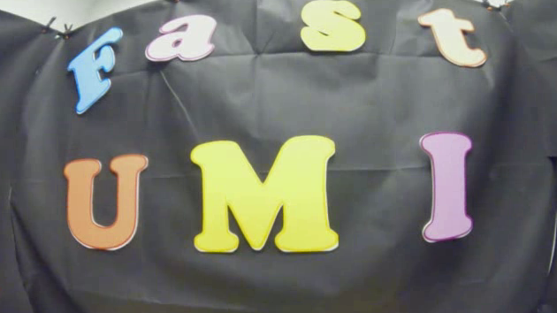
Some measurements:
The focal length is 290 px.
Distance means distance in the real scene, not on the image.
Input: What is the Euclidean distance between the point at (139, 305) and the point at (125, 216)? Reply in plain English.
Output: As the crow flies, the point at (139, 305) to the point at (125, 216) is 284 mm.
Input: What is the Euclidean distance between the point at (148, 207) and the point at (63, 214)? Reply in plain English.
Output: As the crow flies, the point at (148, 207) to the point at (63, 214) is 326 mm.
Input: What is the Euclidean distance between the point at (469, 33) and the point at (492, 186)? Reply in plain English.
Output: As the crow flies, the point at (469, 33) to the point at (492, 186) is 597 mm.
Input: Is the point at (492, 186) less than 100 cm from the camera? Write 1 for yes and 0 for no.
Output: 1
